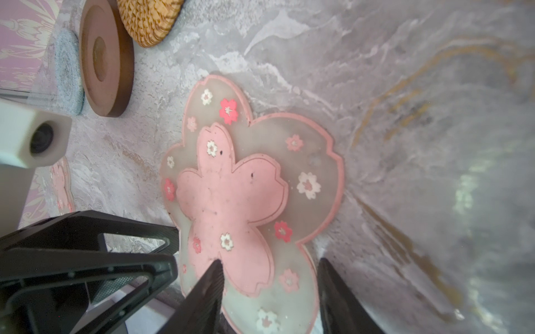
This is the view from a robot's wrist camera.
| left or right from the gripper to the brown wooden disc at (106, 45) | Left |
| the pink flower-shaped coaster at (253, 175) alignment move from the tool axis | 1cm to the left and 3cm up |
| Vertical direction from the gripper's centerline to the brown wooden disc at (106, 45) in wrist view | Up |
